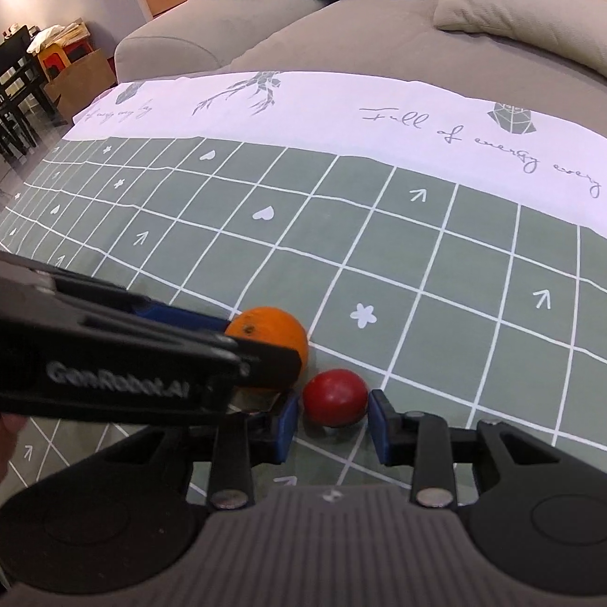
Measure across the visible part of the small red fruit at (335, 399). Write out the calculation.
Physical size ≈ 2.6 cm
Endpoints: (335, 369), (335, 427)
Size in pixels = 427 - 369 = 58 px
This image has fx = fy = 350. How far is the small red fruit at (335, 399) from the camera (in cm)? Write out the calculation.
Distance from the camera = focal length × physical size / size in pixels = 350 × 2.6 / 58 = 15.7 cm
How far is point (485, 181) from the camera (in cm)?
22.7
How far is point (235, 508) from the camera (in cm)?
5.2
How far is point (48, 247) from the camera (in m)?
0.269
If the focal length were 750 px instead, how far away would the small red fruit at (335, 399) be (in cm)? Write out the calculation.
Distance from the camera = focal length × physical size / size in pixels = 750 × 2.6 / 58 = 33.6 cm
